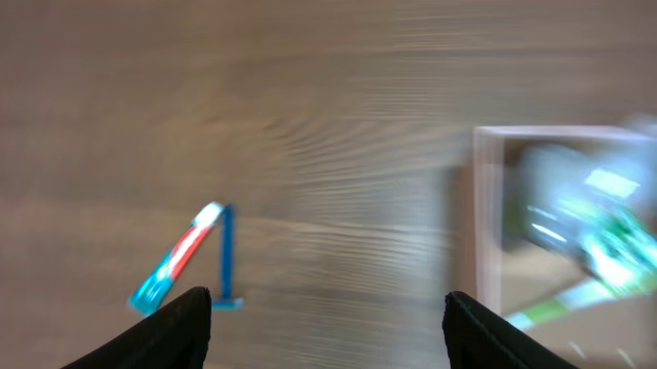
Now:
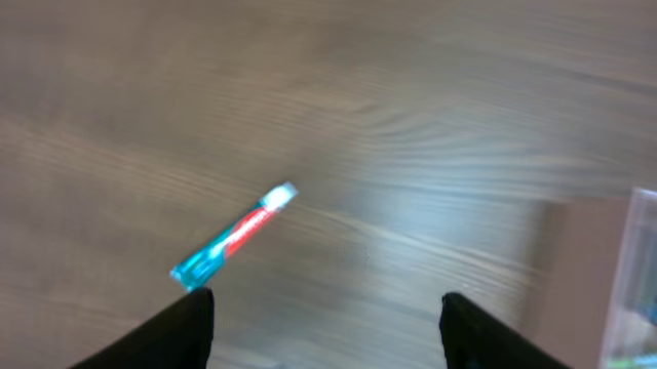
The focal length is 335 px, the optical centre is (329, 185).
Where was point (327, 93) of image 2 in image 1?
[241, 118]
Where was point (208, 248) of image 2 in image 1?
[155, 273]
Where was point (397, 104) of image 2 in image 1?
[301, 112]
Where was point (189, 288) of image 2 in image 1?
[148, 312]
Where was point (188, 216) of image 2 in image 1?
[138, 249]
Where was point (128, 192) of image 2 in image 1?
[85, 239]
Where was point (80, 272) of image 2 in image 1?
[50, 320]
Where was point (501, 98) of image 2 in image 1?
[389, 87]
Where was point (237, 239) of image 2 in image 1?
[178, 259]
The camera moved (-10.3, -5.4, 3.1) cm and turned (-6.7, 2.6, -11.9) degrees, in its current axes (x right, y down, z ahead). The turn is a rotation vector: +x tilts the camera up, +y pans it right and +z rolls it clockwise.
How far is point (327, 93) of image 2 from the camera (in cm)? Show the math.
Match in image 1: (241, 118)
Lens distortion: small
With the camera's turn undone = (241, 118) rotated by (6.7, -2.6, 11.9) degrees = (242, 56)
Disparity in x = 242 − 327 = -85 px
Pixels from centre = 242 − 329 = -87 px
Depth = (focal length × move right − pixels from centre × move ahead) / disparity = (335 × (-10.3) − (-87) × 3.1) / (-85) = (-3450.5 − (-269.7)) / (-85) = -3180.8 / (-85) = 37.4 cm
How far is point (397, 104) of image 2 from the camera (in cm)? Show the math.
Match in image 1: (301, 112)
Lens distortion: small
With the camera's turn undone = (301, 112) rotated by (6.7, -2.6, 11.9) degrees = (305, 64)
Disparity in x = 305 − 397 = -92 px
Pixels from centre = 305 − 329 = -24 px
Depth = (focal length × move right − pixels from centre × move ahead) / disparity = (335 × (-10.3) − (-24) × 3.1) / (-92) = (-3450.5 − (-74.4)) / (-92) = -3376.1 / (-92) = 36.7 cm
